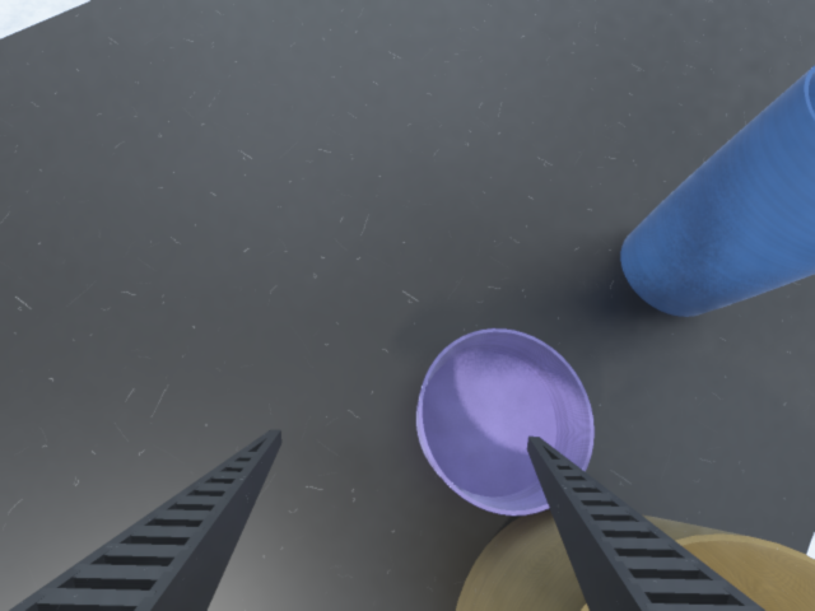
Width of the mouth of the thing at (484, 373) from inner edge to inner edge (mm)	98
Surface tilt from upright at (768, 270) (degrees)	1
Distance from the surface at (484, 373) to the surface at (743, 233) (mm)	169
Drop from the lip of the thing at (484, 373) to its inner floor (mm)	36
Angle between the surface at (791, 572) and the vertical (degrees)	1
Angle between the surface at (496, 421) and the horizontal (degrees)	0
